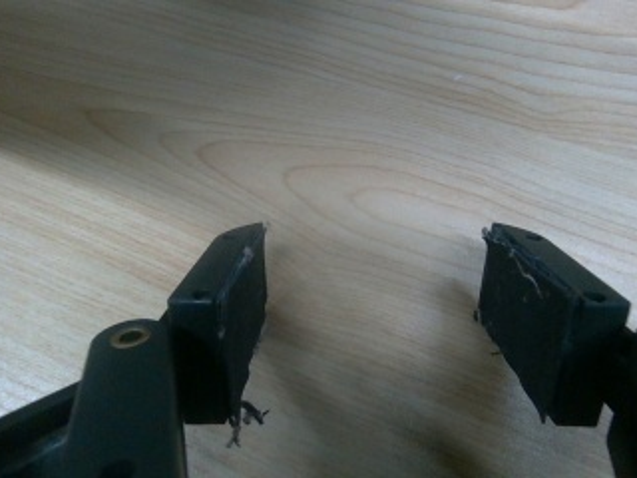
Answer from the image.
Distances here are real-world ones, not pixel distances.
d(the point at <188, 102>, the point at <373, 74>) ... 66 mm
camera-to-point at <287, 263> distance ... 118 mm
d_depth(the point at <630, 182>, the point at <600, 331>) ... 62 mm
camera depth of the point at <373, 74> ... 154 mm
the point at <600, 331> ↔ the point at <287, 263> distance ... 75 mm
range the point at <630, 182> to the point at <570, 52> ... 59 mm
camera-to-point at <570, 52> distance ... 155 mm
